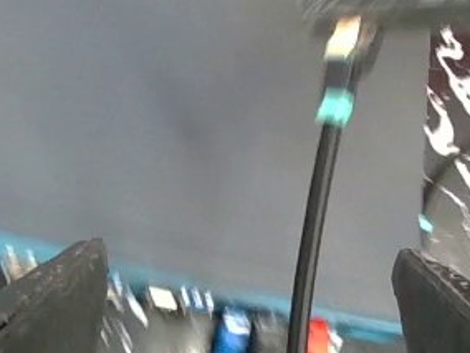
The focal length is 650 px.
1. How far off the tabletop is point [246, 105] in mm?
42 mm
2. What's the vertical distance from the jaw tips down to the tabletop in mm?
191 mm
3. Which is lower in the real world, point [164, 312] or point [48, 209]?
point [164, 312]
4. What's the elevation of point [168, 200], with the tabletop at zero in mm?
43 mm
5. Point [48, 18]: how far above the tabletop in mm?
42 mm
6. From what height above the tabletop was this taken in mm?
333 mm
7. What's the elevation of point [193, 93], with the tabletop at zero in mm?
42 mm
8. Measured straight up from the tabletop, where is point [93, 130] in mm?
43 mm
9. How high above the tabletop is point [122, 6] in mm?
42 mm
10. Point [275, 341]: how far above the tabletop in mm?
0 mm
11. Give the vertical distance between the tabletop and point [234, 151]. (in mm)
42 mm
